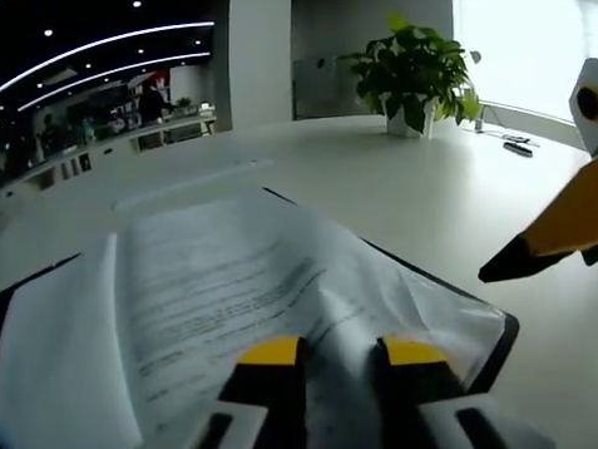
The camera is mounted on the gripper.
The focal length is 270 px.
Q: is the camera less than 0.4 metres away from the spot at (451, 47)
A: No.
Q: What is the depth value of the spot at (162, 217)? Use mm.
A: Roughly 264 millimetres.
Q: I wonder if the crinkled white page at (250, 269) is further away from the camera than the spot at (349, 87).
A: No.
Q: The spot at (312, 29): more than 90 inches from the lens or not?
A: Yes.
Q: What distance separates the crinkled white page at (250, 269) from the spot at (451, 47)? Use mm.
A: Roughly 750 millimetres.
